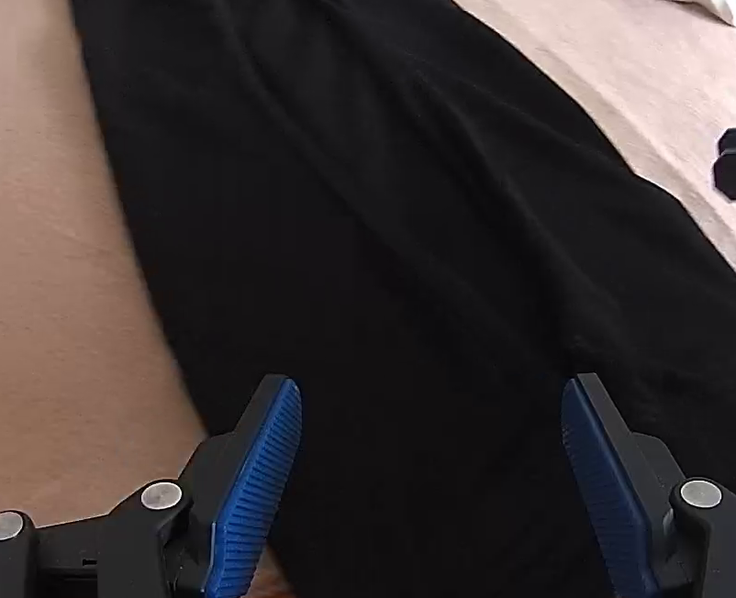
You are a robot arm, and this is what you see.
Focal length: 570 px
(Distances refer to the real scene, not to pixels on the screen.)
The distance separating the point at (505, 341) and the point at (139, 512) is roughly 14 cm.
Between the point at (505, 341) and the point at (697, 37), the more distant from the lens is the point at (697, 37).
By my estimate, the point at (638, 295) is 20 cm from the camera.
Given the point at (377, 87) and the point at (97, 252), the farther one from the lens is the point at (377, 87).
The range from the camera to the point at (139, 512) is 8 cm.
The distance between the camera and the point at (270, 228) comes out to 20 cm.
